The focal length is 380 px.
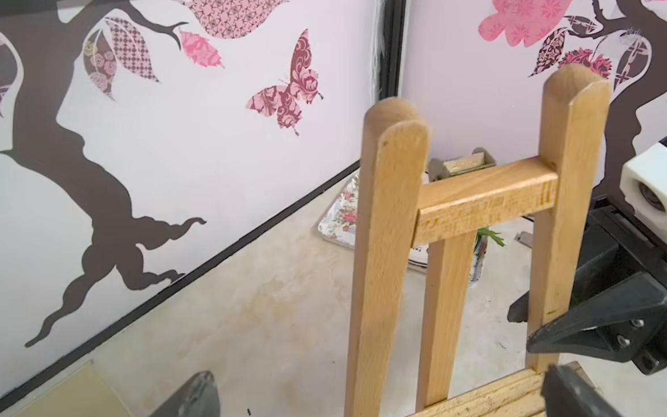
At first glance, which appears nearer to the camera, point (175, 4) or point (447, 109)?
point (175, 4)

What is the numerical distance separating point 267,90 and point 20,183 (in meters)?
0.353

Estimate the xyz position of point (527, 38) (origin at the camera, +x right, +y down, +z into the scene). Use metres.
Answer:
(0.371, -0.302, 0.666)

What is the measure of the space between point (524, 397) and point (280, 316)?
396mm

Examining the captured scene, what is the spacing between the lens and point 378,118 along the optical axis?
128 mm

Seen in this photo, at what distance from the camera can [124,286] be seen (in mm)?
612

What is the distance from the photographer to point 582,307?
213 mm

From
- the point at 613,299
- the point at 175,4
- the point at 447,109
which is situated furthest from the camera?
the point at 447,109

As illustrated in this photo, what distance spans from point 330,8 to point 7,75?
0.488 metres

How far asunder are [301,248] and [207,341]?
0.207m

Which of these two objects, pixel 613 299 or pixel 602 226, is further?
pixel 602 226

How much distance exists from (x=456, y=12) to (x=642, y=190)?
67.0 cm

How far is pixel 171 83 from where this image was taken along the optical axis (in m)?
0.546

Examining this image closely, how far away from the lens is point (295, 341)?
0.558 m

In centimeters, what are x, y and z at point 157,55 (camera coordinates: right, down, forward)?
(-22.5, -18.9, 51.7)

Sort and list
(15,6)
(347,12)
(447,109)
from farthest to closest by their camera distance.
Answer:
(447,109)
(347,12)
(15,6)

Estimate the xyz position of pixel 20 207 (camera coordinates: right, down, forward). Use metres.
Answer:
(-0.349, -0.003, 0.478)

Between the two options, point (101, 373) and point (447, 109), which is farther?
point (447, 109)

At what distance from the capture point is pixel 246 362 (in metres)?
0.535

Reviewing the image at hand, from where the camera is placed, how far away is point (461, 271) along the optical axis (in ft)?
0.635

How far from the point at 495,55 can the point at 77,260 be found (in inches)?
30.17

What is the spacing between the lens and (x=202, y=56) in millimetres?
561

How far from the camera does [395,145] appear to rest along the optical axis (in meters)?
0.129
